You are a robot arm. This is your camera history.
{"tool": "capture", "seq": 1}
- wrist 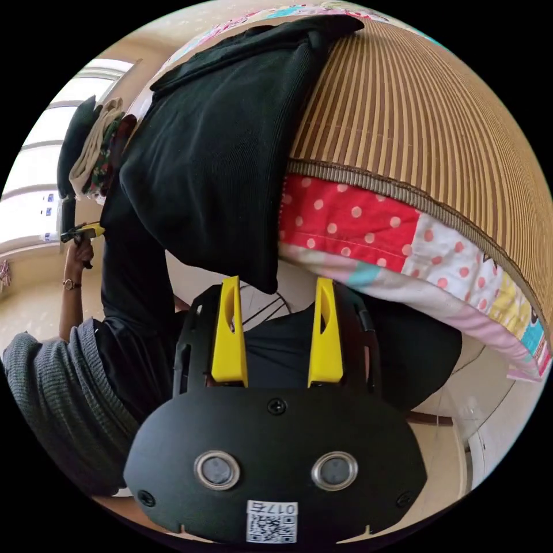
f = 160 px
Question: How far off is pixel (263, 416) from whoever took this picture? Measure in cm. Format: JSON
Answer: {"value_cm": 4.1}

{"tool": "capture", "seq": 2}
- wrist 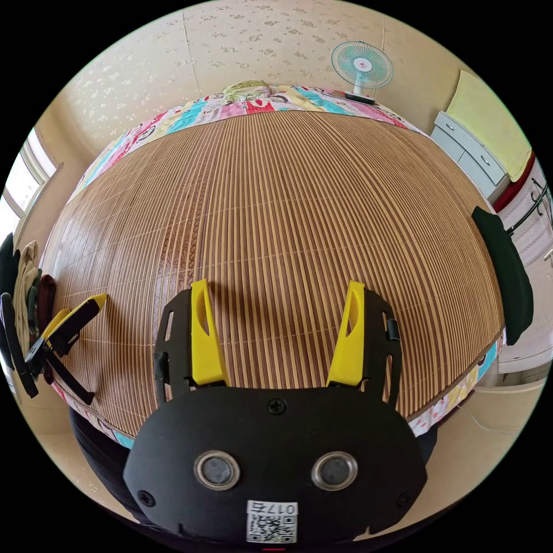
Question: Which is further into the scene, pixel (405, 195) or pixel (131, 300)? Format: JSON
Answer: {"value": "pixel (405, 195)"}

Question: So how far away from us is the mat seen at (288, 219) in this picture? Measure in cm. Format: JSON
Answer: {"value_cm": 18.0}

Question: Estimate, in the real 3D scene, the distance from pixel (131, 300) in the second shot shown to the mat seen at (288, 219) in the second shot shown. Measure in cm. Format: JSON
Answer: {"value_cm": 21.7}

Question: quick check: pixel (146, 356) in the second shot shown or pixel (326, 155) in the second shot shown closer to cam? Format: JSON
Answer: {"value": "pixel (146, 356) in the second shot shown"}

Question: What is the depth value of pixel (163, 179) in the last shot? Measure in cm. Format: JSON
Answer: {"value_cm": 23.3}

